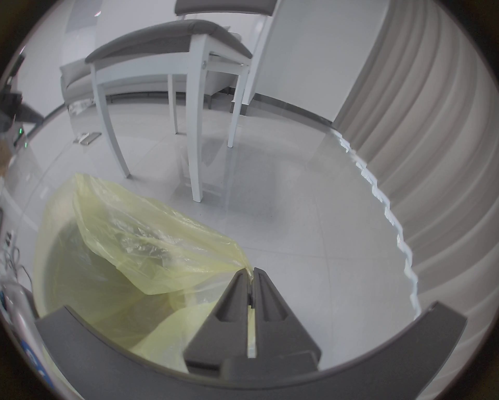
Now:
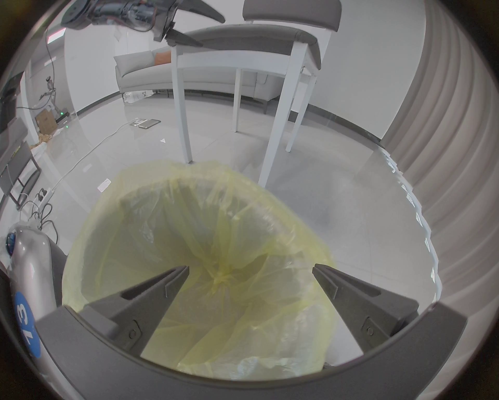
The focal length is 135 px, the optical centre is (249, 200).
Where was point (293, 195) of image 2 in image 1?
[234, 193]
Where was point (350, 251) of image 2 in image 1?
[301, 241]
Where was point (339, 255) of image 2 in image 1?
[288, 247]
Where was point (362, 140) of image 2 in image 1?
[315, 124]
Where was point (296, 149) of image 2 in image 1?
[241, 142]
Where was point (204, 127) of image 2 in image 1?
[145, 132]
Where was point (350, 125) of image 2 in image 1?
[302, 111]
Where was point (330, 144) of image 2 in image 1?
[279, 132]
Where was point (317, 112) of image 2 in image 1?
[270, 102]
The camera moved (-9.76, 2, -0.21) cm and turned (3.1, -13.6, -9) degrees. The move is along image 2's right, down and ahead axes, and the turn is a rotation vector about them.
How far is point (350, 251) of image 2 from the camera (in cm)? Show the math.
In image 1: (301, 241)
Lens distortion: too large to triangulate
Depth ≈ 36.9 cm
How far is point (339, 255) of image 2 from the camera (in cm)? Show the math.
In image 1: (288, 247)
Lens distortion: too large to triangulate
Depth ≈ 35.8 cm
